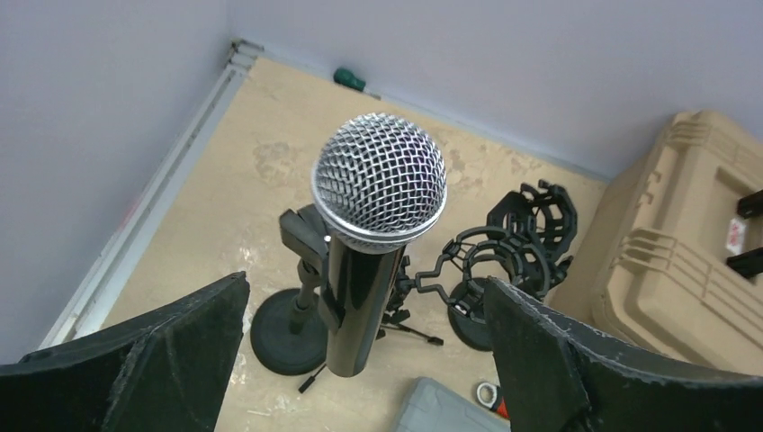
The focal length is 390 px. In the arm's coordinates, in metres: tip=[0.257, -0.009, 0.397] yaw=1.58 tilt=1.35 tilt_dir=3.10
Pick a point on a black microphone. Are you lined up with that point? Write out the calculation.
Black microphone: at (378, 193)
Going straight down, the gripper lands at: (332, 336)
Error right in the image: about -0.004 m
Error up in the image: about 0.020 m
Image right, in the arm's axes = (cos(yaw), sin(yaw)) = (cos(1.58), sin(1.58)) = (-0.009, 1.000)
Image up, in the arm's axes = (-sin(yaw), cos(yaw)) = (-1.000, -0.009)
Move = error right * image right + error up * image up = -0.004 * (-0.009, 1.000) + 0.020 * (-1.000, -0.009) = (-0.020, -0.004) m
Goal = tip + move = (0.257, -0.009) + (-0.020, -0.004) = (0.237, -0.013) m
Distance to move = sqrt((-0.020)^2 + (-0.004)^2) = 0.02040 m
Lined up (within 0.02 m)? 0.02040 >= 0.02, so no
